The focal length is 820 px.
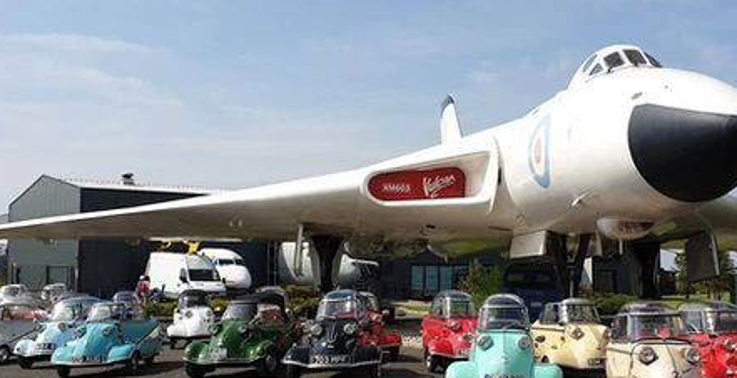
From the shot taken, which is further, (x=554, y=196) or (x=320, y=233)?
(x=320, y=233)

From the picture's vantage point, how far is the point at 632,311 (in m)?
10.0

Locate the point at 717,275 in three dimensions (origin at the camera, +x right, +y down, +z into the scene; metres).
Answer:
(7.32, 1.80, 16.61)

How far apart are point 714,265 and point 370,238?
32.1ft

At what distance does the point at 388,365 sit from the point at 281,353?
2.10 metres

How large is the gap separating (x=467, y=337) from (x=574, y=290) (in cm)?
302

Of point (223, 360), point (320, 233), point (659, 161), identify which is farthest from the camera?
point (320, 233)

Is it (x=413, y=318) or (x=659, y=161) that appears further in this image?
(x=413, y=318)

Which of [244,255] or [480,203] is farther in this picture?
[244,255]

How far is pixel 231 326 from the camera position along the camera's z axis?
14.1 meters

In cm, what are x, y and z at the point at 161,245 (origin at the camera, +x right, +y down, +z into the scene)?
(-1214, 332, 4911)

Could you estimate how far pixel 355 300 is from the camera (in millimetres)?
14399

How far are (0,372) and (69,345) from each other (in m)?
1.94

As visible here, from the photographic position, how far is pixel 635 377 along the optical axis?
28.6 feet

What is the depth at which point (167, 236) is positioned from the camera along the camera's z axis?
24614 mm

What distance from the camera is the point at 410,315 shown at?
112 feet

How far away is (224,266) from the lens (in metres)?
42.2

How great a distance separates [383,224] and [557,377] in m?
10.5

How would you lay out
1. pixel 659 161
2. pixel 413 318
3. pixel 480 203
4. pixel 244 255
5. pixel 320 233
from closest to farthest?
pixel 659 161, pixel 480 203, pixel 320 233, pixel 413 318, pixel 244 255

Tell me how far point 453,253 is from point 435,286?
27747 millimetres

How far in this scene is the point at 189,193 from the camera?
50.3 meters

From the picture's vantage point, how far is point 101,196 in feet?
154

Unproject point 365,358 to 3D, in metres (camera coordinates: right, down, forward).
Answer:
(-0.05, 2.58, 12.39)
